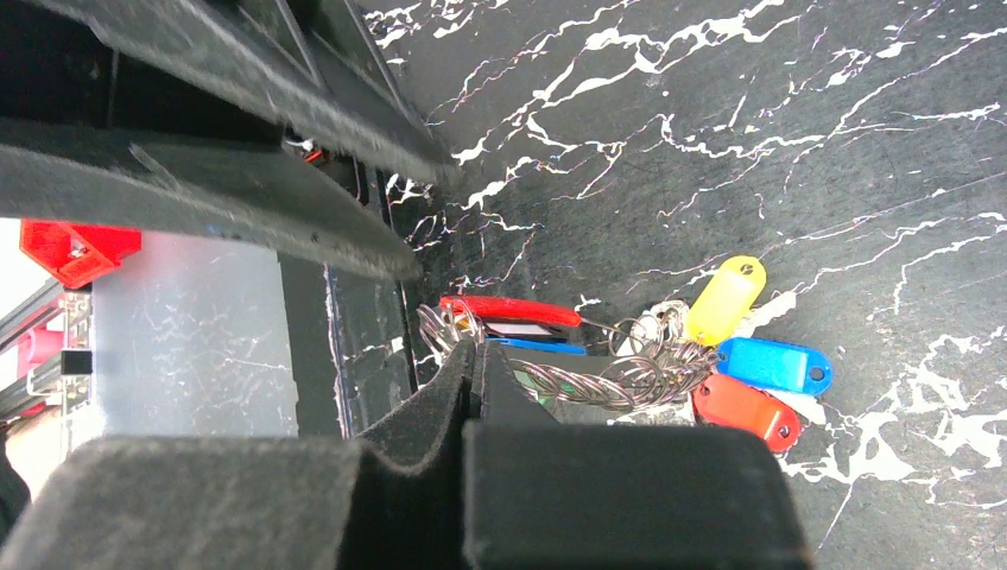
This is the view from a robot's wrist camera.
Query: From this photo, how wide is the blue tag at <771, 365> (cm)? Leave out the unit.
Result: 2.0
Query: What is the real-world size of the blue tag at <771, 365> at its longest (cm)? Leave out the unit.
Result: 4.7
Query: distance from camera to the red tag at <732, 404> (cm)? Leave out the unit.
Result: 22.6
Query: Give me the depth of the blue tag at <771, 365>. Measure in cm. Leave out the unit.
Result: 22.4
